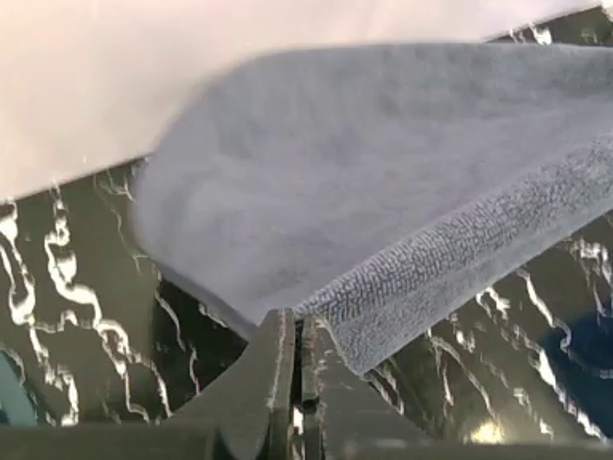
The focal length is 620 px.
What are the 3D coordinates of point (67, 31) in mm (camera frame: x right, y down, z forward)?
(-157, -131, 414)

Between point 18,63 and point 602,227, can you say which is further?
point 602,227

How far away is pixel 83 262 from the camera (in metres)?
0.522

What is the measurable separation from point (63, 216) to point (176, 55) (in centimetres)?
17.2

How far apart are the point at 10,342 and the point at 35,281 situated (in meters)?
0.053

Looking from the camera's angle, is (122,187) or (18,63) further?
(122,187)

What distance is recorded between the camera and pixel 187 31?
18.60 inches

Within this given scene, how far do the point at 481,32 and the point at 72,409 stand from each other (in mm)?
582

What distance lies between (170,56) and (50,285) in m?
0.209

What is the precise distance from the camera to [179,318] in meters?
0.517

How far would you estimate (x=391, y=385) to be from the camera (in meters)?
0.525

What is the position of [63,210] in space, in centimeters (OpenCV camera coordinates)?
(-21.1, -1.7, 54.0)

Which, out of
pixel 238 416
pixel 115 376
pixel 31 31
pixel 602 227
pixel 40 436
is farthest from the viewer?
pixel 602 227

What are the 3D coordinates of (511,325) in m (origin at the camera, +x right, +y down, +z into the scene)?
(0.191, 0.089, 0.574)

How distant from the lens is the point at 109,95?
0.489m

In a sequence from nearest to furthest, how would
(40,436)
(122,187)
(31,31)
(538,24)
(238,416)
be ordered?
(40,436)
(238,416)
(31,31)
(122,187)
(538,24)

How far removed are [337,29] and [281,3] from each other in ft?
0.278

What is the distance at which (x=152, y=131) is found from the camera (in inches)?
22.10

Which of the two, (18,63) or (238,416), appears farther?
(18,63)

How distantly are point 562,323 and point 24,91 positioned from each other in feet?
1.644

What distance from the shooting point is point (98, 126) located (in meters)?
0.515

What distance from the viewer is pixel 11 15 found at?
38.2 cm

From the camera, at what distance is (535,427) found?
20.98 inches
